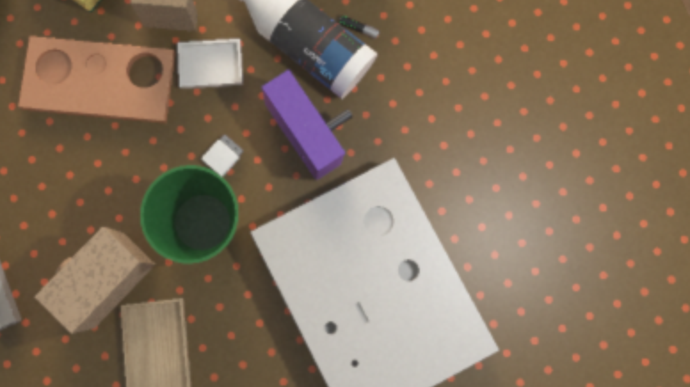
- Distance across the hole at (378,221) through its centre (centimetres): 3.0
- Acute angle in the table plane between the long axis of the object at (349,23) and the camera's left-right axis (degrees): 24
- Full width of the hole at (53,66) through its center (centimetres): 3.9
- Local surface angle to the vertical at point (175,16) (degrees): 0
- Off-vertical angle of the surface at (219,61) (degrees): 90
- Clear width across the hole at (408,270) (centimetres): 2.1
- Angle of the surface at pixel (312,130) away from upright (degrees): 90
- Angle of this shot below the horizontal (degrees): 83
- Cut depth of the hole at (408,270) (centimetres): 1.4
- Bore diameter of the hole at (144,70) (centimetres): 3.9
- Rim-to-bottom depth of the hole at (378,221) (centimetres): 0.5
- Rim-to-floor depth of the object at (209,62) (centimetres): 0.8
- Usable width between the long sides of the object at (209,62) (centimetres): 4.3
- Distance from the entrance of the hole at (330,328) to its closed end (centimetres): 1.6
